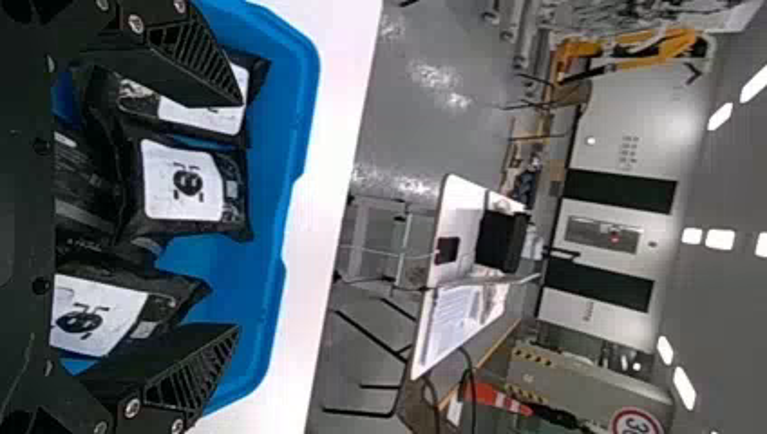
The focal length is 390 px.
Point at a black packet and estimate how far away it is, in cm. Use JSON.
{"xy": [185, 181], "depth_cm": 29.5}
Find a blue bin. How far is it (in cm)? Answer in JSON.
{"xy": [241, 268], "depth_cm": 36.5}
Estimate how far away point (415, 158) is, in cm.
249.6
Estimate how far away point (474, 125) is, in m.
3.341
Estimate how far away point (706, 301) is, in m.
5.910
